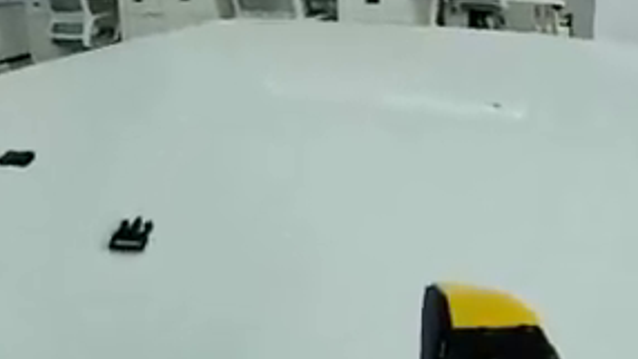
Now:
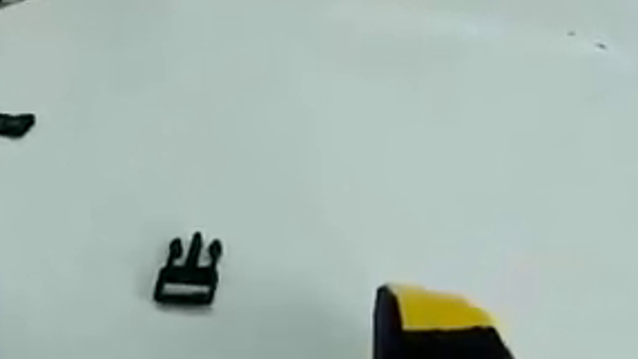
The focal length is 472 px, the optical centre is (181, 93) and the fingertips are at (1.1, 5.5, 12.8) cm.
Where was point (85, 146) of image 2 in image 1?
[82, 184]
